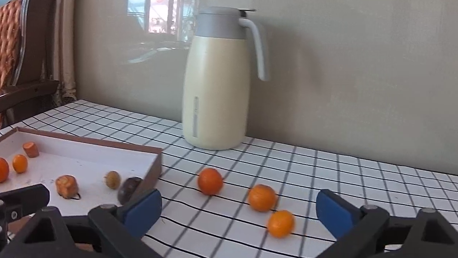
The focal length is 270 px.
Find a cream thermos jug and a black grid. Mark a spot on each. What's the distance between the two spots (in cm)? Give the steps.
Cream thermos jug: at (217, 75), depth: about 48.8 cm
Black grid: at (199, 229), depth: about 32.3 cm
Gap in the image plane: about 22.4 cm
Depth gap = 48.8 - 32.3 = 16.5 cm
Total distance = sqrt(gap in the image plane^2 + depth gap^2) = sqrt(22.4^2 + 16.5^2) = 27.8 cm
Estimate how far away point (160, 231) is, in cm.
31.0
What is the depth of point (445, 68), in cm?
46.2
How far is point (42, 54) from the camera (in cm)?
67.9
